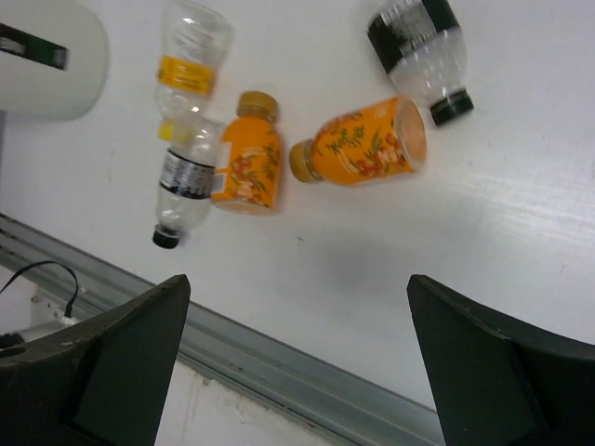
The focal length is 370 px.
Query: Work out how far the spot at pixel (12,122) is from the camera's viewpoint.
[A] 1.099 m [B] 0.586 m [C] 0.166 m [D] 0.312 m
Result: B
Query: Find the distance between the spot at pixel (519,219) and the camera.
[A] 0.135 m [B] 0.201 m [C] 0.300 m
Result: C
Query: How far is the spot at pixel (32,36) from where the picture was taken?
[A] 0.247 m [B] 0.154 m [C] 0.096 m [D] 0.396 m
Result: D
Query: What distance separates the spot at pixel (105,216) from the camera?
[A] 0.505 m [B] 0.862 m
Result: A
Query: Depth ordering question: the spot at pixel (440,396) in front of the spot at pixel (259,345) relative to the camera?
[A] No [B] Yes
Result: B
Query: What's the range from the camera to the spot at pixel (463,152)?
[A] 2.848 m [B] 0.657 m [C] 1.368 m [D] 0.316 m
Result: D
